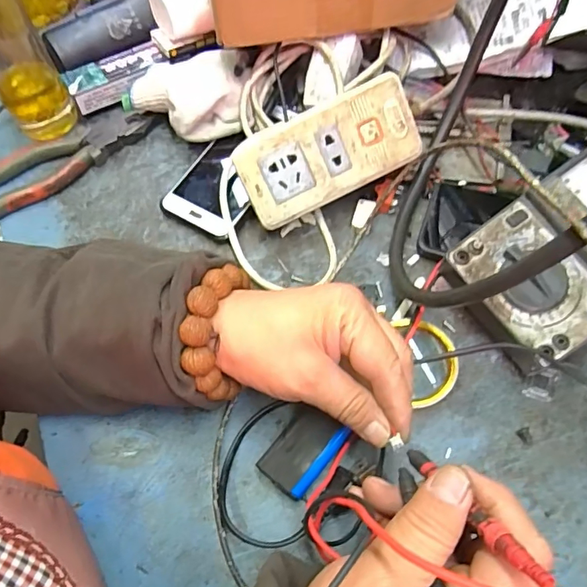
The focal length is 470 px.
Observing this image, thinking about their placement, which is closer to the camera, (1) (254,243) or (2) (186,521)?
(2) (186,521)

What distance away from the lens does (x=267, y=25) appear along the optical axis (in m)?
0.42

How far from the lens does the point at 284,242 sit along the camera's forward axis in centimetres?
42.6

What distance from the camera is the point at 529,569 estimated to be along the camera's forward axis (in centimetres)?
15.7

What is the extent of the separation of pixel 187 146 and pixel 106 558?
37.4 cm

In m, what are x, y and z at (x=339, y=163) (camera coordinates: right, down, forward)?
(0.037, -0.102, 0.402)

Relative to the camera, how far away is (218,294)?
0.28 meters

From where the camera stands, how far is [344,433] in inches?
12.31

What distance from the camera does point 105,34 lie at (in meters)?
0.52

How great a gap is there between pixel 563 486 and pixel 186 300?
27.8cm

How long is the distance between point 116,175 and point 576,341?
42.4 centimetres

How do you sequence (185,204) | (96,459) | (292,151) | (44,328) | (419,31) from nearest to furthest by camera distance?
(44,328) → (96,459) → (292,151) → (185,204) → (419,31)

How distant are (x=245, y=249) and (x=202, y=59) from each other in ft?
0.63

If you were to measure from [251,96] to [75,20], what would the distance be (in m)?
0.21

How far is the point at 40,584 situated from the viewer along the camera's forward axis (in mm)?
187

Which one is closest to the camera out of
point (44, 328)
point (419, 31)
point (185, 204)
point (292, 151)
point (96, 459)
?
point (44, 328)

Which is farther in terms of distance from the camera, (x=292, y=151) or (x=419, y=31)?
(x=419, y=31)

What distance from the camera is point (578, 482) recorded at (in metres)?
0.30

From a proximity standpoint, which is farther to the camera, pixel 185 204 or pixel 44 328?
pixel 185 204

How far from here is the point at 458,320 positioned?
0.38m

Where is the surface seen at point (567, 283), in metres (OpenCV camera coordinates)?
(0.194, -0.004, 0.335)

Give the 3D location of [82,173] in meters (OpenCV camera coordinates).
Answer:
(-0.204, -0.110, 0.477)

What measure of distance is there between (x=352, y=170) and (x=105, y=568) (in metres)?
0.35
